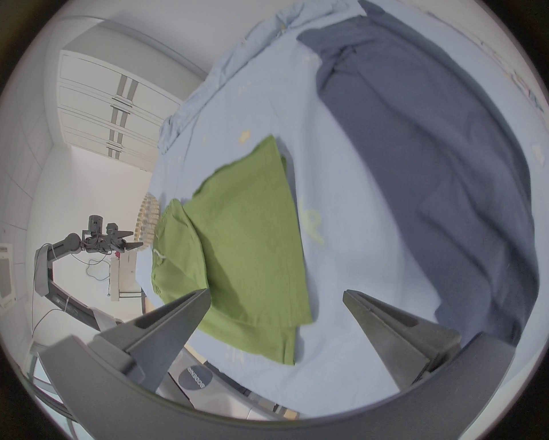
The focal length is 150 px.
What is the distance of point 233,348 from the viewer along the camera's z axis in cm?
18.3

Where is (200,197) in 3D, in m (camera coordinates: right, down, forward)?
(-0.142, -0.043, 0.267)

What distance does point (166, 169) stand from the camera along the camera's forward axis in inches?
26.55

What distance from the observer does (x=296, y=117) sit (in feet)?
0.657

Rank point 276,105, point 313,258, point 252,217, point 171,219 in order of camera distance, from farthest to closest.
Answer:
point 171,219 → point 276,105 → point 252,217 → point 313,258

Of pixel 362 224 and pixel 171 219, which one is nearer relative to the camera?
pixel 362 224

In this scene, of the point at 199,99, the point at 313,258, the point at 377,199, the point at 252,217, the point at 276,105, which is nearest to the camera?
the point at 377,199

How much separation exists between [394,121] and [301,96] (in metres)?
0.162

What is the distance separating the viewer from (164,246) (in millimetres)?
338

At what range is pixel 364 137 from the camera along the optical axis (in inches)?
5.26

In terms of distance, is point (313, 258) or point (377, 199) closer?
point (377, 199)

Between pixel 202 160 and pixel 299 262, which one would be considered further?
pixel 202 160

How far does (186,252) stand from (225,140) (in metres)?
0.270

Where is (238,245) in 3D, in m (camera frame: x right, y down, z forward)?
(-0.051, 0.037, 0.210)

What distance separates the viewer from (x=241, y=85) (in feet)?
1.197

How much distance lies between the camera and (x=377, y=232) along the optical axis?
116 mm

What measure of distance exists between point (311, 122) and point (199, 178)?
0.305 meters

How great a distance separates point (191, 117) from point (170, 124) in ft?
1.277

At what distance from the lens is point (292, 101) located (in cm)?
21.4

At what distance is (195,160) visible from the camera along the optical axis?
0.410 meters

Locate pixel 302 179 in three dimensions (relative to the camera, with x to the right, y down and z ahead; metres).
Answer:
(0.034, -0.048, 0.173)

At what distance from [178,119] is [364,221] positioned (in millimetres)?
1087

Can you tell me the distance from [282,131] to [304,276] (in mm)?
208
